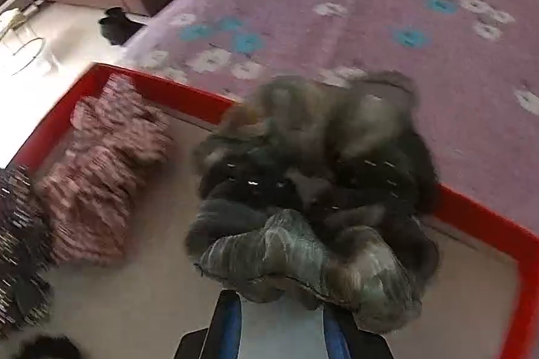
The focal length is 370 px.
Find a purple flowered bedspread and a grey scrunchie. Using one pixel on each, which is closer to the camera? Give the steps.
Purple flowered bedspread: at (468, 30), depth: about 21.9 cm
Grey scrunchie: at (317, 199), depth: about 12.2 cm
Depths: 12.2 < 21.9
Answer: grey scrunchie
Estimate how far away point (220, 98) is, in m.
0.170
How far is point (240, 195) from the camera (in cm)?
12.1
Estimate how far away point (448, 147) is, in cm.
18.0
